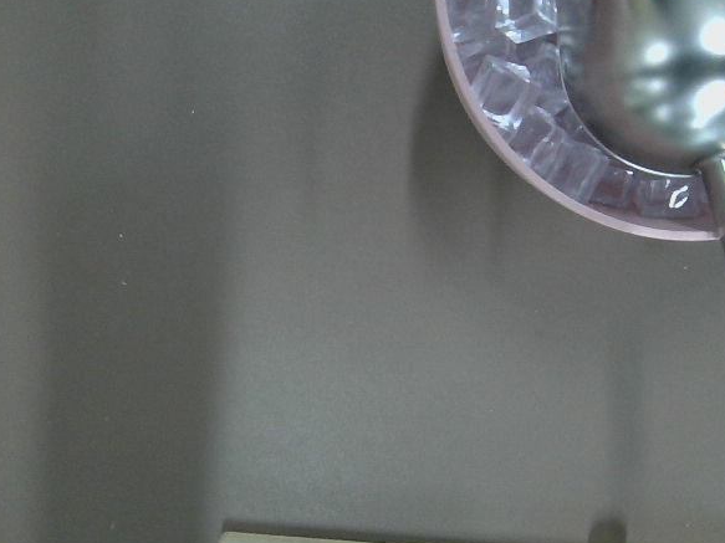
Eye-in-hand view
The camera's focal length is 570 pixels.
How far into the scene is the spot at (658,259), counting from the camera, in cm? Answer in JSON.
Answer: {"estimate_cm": 32}
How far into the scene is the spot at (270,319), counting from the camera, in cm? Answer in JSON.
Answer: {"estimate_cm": 31}
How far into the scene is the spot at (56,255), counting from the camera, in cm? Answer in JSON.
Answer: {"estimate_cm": 30}
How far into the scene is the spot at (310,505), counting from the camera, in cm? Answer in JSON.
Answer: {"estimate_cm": 32}
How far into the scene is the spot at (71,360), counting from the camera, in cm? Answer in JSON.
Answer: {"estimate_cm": 31}
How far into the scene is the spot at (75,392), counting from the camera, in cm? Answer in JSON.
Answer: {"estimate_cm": 31}
